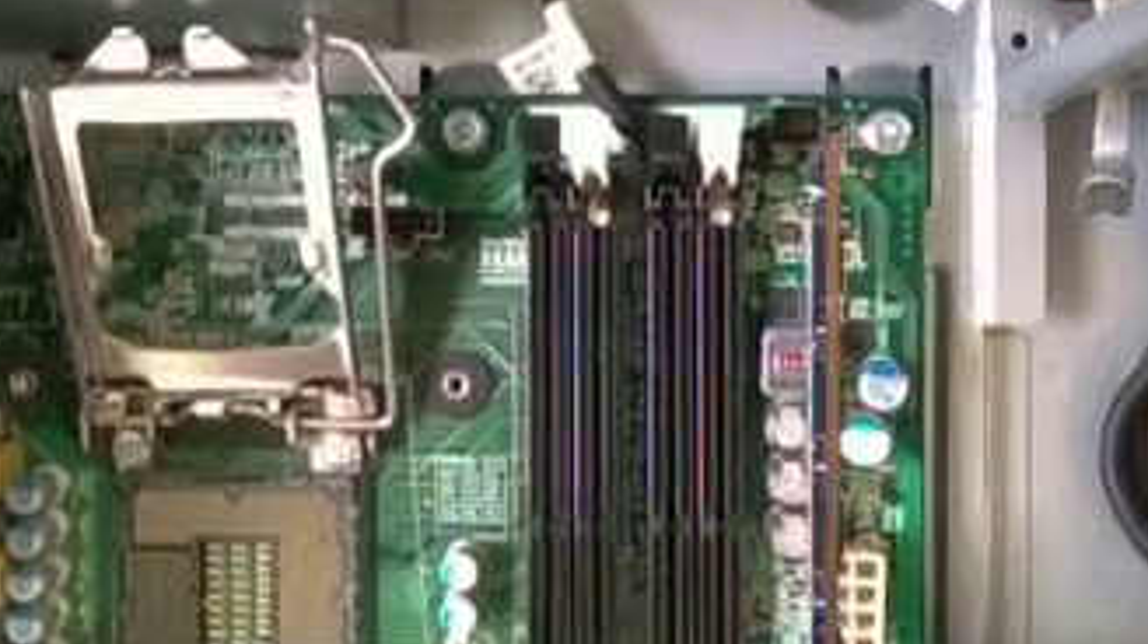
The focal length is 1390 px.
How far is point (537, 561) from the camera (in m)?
0.231
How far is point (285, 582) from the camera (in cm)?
23.5
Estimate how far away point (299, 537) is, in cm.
23.5
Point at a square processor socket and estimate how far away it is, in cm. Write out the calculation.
Location: (232, 568)
Edges: (124, 602), (351, 602)
Apparent size = 351 − 124 = 227 px
Physical size ≈ 3.9 cm
Distance from the camera = focal length × physical size ÷ apparent size = 1390 × 3.9 ÷ 227 = 23.9 cm
